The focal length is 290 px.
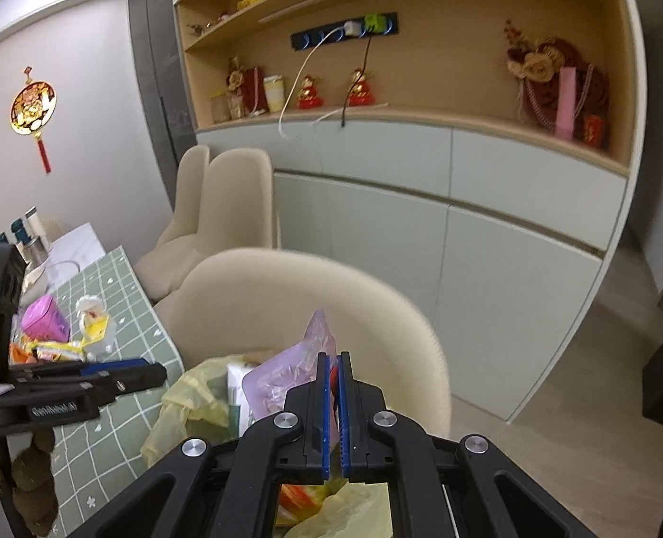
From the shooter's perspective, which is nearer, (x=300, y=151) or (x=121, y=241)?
(x=300, y=151)

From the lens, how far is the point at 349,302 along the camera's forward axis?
0.261 metres

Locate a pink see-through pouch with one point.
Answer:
[278,378]

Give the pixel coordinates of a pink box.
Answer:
(43, 321)

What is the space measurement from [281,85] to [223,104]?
32.1cm

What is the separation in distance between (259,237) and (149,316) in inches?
19.13

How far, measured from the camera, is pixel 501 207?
1.901 ft

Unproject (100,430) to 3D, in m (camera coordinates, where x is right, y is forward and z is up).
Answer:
(-0.292, 0.241, -0.196)

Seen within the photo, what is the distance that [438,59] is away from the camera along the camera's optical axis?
2.292ft

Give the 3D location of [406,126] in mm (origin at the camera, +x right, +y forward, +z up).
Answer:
(179, 632, 346)

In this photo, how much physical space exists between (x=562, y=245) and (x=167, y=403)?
75.1 cm

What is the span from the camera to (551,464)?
25.99 inches

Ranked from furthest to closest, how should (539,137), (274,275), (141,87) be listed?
1. (141,87)
2. (539,137)
3. (274,275)

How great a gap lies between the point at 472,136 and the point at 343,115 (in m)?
0.353

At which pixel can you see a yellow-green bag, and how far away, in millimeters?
[197, 388], 256 millimeters

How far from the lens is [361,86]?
34.30 inches

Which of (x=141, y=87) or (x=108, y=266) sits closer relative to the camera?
(x=108, y=266)

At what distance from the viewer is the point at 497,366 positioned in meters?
0.795

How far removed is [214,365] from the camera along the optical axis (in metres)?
0.287

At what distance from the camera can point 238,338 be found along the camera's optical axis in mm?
323
